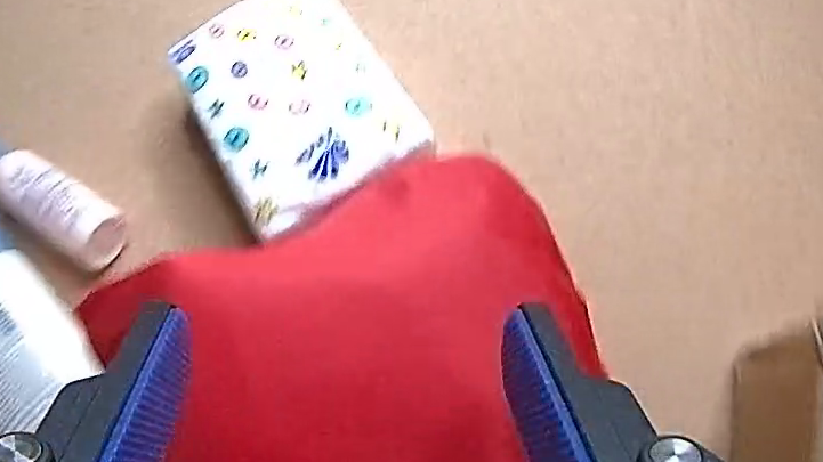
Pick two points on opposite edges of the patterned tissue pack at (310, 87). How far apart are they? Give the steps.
Physical span: about 5.3 cm
Opposite edges: (212, 145), (375, 51)
Span in the image = sqrt((375 - 212)^2 + (145 - 51)^2) = 188 px
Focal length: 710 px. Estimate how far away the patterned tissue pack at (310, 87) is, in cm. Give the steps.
Depth = focal length * physical span / span in the image = 710 * 5.3 / 188 = 20.0 cm
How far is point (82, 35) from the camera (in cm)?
26.1
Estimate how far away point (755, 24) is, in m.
0.203
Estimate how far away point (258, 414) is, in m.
0.141
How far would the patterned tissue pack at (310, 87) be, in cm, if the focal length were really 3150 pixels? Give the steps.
Depth = focal length * physical span / span in the image = 3150 * 5.3 / 188 = 88.8 cm
